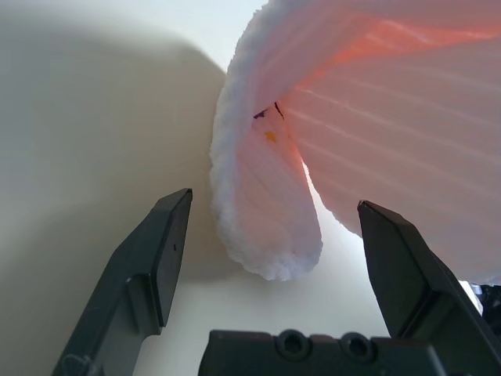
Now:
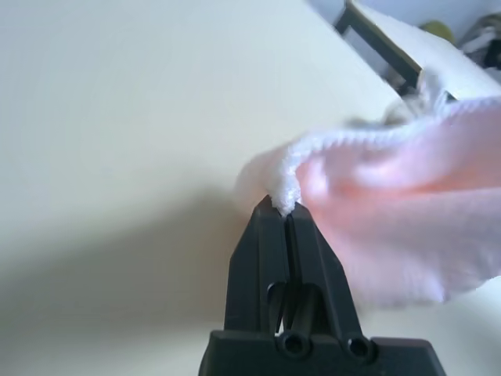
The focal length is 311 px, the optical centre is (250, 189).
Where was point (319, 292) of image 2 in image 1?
on the gripper
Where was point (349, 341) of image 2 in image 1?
on the gripper
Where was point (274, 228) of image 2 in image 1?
on the gripper
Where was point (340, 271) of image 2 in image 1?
on the gripper
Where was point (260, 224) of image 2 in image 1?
on the gripper
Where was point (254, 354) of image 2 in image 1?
on the gripper
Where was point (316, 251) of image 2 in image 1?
on the gripper
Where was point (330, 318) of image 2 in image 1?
on the gripper
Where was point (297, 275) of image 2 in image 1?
on the gripper
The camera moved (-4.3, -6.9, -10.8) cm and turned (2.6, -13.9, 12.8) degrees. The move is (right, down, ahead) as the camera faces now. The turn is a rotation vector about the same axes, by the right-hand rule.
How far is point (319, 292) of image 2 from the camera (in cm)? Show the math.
Same point in image 1: it moves with the camera, so can't triangulate
Estimated depth ~ 8.1 cm
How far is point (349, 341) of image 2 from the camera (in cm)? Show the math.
Same point in image 1: it moves with the camera, so can't triangulate
Estimated depth ~ 6.1 cm
